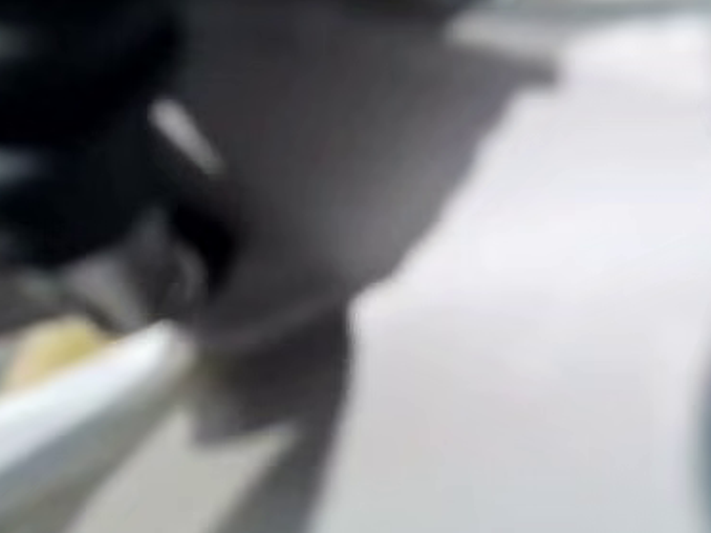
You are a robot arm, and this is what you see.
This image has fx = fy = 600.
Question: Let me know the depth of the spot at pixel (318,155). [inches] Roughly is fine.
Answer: Roughly 4 in

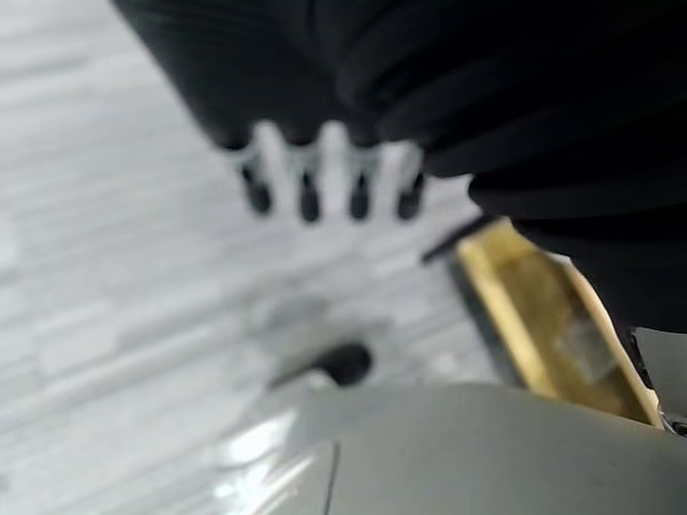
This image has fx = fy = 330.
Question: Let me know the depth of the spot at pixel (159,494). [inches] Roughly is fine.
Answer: Roughly 19 in

